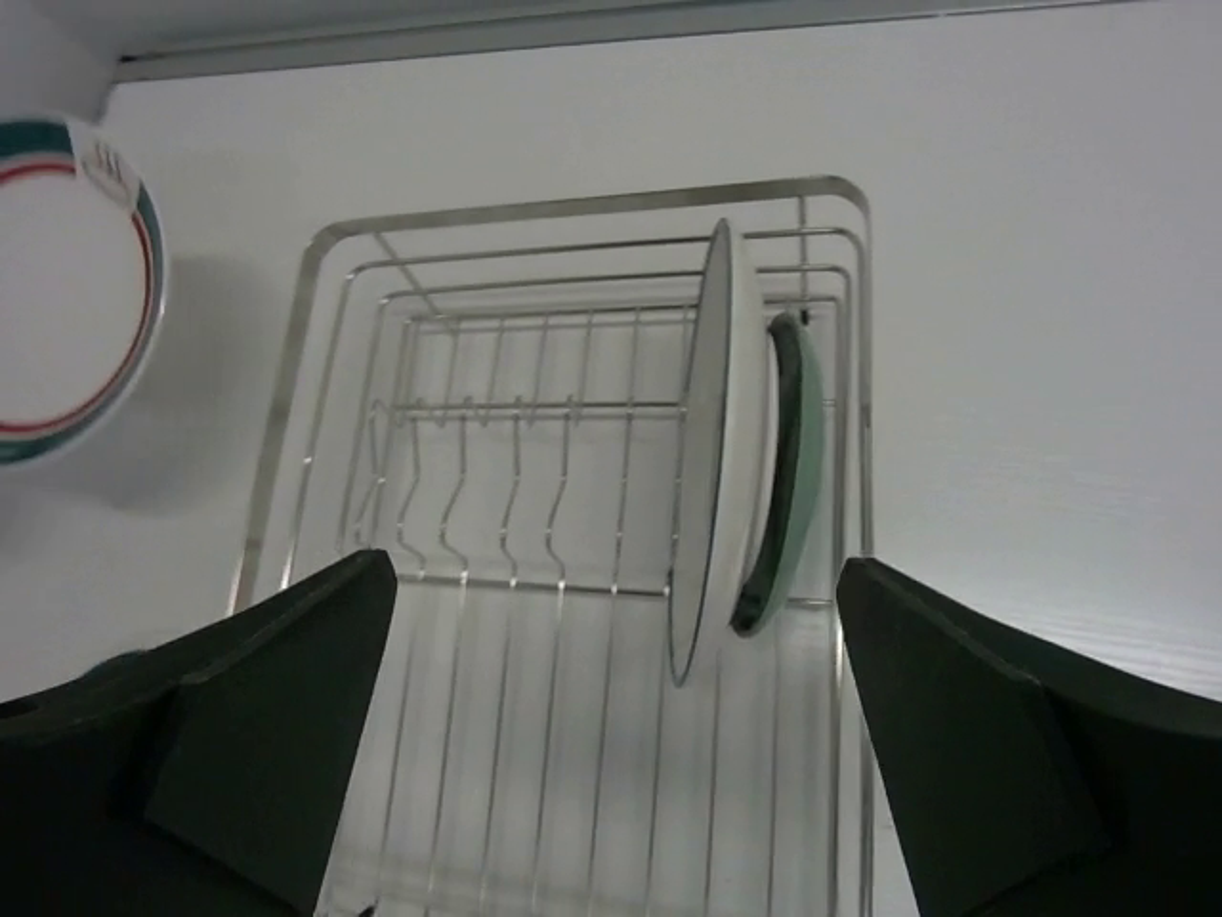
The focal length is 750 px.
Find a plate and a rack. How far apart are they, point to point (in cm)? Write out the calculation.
Plate: at (83, 247), depth ≈ 41.6 cm
Rack: at (482, 425), depth ≈ 48.8 cm
Offset in the image plane ≈ 23.2 cm
Depth offset = 48.8 − 41.6 = 7.2 cm
Distance = √(offset in the image plane² + depth offset²) = √(23.2² + 7.2²) = 24.3 cm
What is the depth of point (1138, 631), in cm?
36.2
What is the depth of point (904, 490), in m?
0.408
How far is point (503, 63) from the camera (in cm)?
56.8
